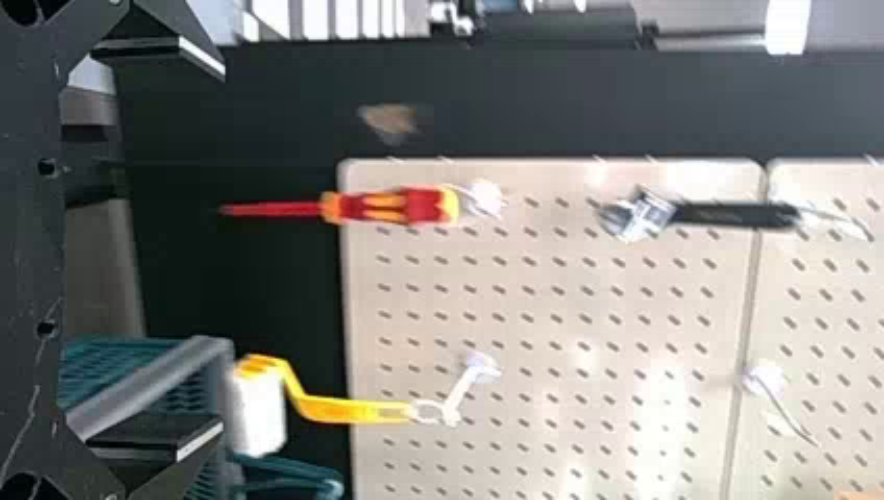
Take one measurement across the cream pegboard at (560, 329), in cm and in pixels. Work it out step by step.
Actual span ≈ 39.4 cm
Edge pixels: (349, 329), (741, 329)
Span in pixels = 741 − 349 = 392 px
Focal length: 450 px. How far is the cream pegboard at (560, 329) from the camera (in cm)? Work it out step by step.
Distance from the camera = focal length × actual span / span in pixels = 450 × 39.4 / 392 = 45.2 cm
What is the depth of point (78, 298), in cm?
45.5
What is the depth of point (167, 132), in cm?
49.5
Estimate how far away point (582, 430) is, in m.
0.472
